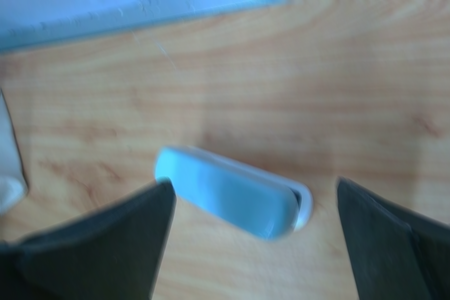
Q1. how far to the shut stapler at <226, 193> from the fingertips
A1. The shut stapler at <226, 193> is 0.011 meters away.

